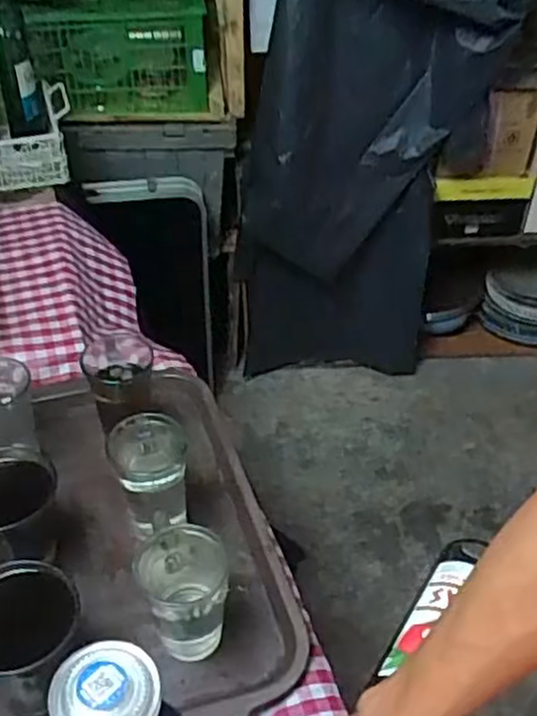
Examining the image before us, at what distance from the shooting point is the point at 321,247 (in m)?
1.675

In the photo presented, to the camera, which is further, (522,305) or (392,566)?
(522,305)

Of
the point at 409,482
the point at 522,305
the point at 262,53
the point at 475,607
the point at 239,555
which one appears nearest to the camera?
the point at 475,607

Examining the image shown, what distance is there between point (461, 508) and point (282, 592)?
3.225 ft

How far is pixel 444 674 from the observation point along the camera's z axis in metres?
0.398

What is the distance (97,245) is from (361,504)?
2.672ft

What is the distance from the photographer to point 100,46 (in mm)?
1380

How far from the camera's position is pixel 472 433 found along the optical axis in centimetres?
172.7

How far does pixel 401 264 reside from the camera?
173.4cm

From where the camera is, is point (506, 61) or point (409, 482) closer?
point (506, 61)

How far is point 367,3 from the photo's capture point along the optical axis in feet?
4.274

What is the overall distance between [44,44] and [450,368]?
1182 mm

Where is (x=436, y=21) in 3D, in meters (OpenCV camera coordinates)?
(0.288, -0.575, 1.323)

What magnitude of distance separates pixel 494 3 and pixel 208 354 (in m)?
0.930

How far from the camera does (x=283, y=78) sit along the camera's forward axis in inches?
56.39

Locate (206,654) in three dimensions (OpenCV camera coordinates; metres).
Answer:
(-0.052, 0.249, 0.612)

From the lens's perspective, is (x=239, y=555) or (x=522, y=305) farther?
(x=522, y=305)

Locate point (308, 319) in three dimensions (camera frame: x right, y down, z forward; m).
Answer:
(0.095, -0.089, 1.796)

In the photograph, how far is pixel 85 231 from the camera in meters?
1.082

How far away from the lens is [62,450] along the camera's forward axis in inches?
31.05

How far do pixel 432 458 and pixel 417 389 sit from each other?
228 mm

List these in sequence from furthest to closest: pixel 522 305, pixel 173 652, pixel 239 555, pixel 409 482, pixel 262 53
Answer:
pixel 522 305 → pixel 409 482 → pixel 262 53 → pixel 239 555 → pixel 173 652

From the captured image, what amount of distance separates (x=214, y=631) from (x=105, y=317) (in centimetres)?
50.0
